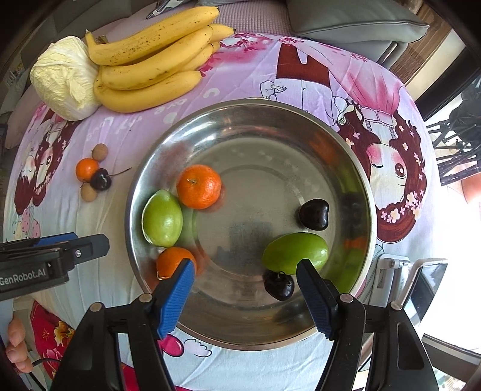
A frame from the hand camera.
> Along the horizontal axis of the image, is the steel bowl seen at (x=276, y=158) left or right of the tangerine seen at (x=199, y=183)?
Right
> So the gripper opens to 5 centimetres. Is the tangerine too wide for it? Write 1 for yes and 0 for no.
0
